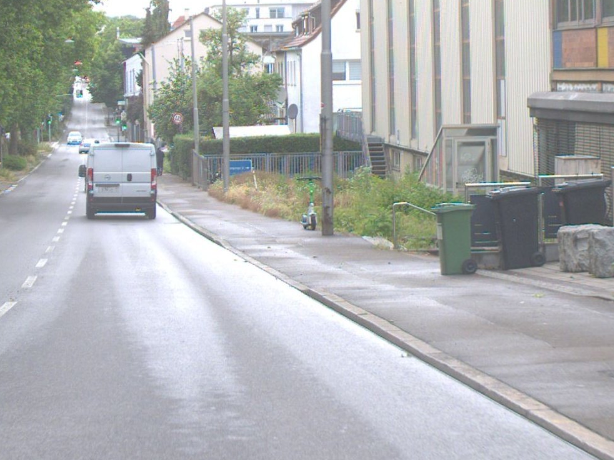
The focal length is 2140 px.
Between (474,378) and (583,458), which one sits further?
(474,378)

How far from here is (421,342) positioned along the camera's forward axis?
17.2 m

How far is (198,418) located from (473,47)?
197ft

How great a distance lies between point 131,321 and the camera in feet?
66.3

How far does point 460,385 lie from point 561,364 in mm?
833

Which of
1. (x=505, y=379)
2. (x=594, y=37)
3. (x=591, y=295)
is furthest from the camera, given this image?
(x=594, y=37)

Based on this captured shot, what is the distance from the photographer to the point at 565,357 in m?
15.1

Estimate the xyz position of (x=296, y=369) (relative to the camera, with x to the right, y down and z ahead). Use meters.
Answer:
(-0.08, 1.00, 15.39)

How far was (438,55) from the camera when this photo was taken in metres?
79.8

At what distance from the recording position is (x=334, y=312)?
21765 millimetres

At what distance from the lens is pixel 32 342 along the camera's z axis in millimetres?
17560

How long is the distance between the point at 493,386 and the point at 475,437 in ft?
7.81

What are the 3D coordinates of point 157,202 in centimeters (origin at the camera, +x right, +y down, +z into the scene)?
(-432, -79, 6161)

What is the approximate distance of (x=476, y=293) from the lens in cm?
2306

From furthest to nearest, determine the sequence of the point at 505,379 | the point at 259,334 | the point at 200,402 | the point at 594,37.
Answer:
1. the point at 594,37
2. the point at 259,334
3. the point at 505,379
4. the point at 200,402

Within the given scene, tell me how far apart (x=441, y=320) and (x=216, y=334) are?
2.08 m

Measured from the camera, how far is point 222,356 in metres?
16.5

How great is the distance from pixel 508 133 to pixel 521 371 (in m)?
42.5

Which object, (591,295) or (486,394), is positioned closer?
(486,394)

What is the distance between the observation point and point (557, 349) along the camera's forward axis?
1593cm

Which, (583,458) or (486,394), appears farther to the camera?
(486,394)

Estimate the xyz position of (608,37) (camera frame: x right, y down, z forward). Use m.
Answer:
(7.33, -4.69, 52.55)

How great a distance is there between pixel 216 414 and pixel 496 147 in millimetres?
44680
